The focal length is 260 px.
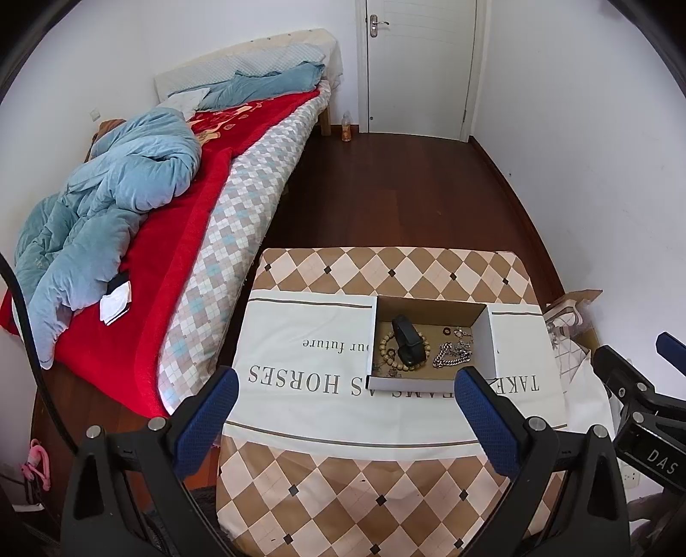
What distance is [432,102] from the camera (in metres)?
1.58

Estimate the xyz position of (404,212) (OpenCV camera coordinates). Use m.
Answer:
(0.299, -0.393, 1.258)

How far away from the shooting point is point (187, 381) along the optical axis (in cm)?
36.9

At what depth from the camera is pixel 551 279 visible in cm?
94.5

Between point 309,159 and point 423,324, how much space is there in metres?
1.58

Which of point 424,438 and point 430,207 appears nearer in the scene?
point 424,438

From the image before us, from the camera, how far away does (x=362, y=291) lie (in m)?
0.46

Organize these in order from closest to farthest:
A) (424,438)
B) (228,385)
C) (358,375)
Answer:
1. (228,385)
2. (424,438)
3. (358,375)

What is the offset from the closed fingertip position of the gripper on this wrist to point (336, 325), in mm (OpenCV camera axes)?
(-13, 22, 294)

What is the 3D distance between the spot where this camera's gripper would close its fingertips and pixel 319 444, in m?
0.26

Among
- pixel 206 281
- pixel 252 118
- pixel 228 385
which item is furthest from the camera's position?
pixel 252 118

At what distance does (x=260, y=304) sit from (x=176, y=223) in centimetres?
32.8

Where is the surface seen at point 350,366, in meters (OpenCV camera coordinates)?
(0.008, 0.113, 0.384)

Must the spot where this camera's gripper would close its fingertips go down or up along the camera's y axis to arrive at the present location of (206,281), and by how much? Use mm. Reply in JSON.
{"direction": "up", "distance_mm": 53}

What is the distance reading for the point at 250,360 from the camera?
392mm

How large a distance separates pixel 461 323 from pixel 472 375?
1.098 ft

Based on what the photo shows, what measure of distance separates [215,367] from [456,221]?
1226 mm

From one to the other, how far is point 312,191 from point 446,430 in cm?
134.8

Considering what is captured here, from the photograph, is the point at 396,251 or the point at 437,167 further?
the point at 437,167

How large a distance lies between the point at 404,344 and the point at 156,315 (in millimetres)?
428

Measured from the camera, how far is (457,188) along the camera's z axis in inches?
54.79

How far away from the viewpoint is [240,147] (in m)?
0.75

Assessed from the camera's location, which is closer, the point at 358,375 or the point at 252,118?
the point at 358,375

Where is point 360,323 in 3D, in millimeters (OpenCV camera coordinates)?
(26, 53, 425)

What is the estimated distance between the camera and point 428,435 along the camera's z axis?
316 millimetres

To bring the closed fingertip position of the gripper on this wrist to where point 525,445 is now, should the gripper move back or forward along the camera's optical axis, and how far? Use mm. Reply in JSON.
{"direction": "back", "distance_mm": 74}

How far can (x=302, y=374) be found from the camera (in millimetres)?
378
